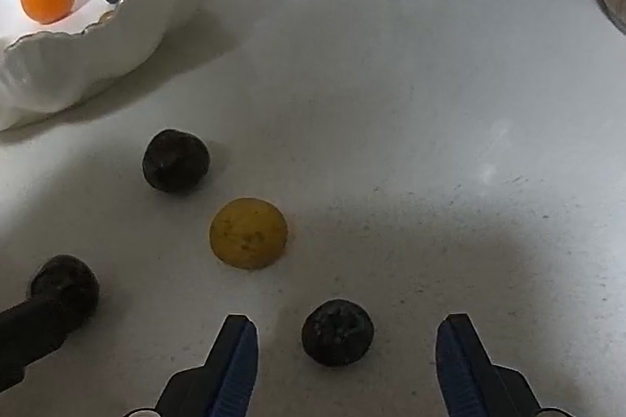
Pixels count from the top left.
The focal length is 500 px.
Q1. If this photo were printed and then turned round through a half circle, which side would the bowl near (47, 89) be on, right or left? Return JSON.
A1. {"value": "right"}

Q2. Does moving the bowl near (47, 89) to the image centre require increasing its x-coordinate? Return JSON.
A2. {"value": "yes"}

